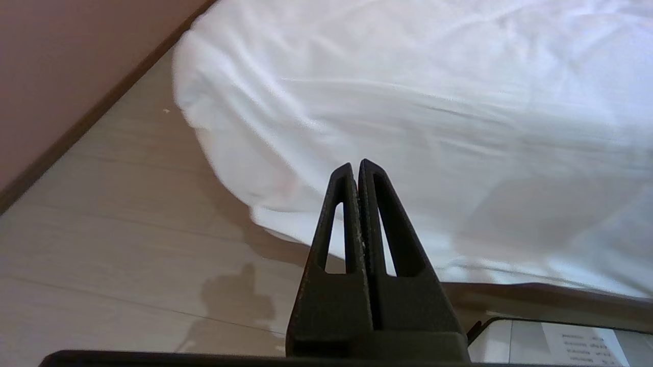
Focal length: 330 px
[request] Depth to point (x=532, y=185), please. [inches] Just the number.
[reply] 14.7
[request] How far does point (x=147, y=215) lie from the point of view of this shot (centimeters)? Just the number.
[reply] 89.5
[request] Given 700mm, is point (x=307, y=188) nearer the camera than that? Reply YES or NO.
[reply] YES
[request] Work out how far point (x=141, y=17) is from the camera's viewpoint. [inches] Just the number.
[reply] 49.7
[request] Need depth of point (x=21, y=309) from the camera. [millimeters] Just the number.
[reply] 735
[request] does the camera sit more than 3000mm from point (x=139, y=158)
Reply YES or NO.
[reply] NO
